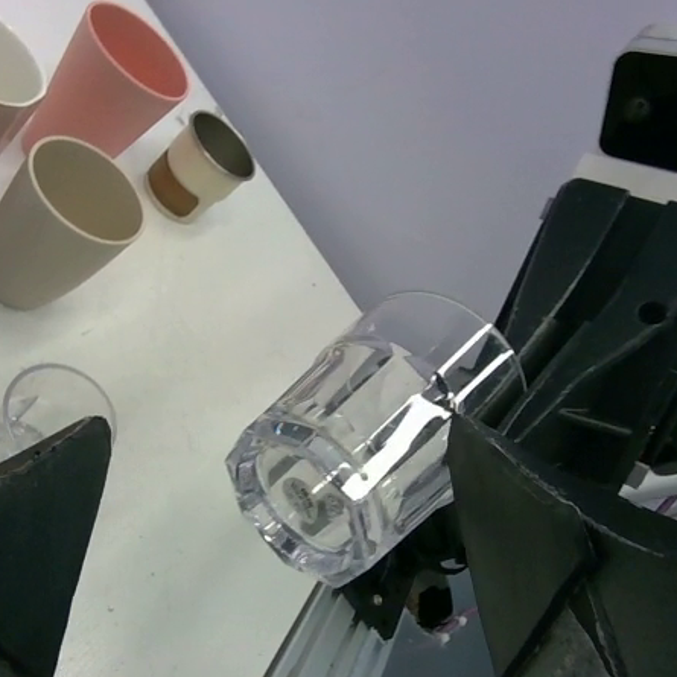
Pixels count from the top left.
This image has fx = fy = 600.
Q: Tell me: right or left, which way does the beige cup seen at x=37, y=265 have to move to be centred across the width of the photo?
A: Right.
Q: Is the beige cup more than 20 cm in width? (Y/N)
A: N.
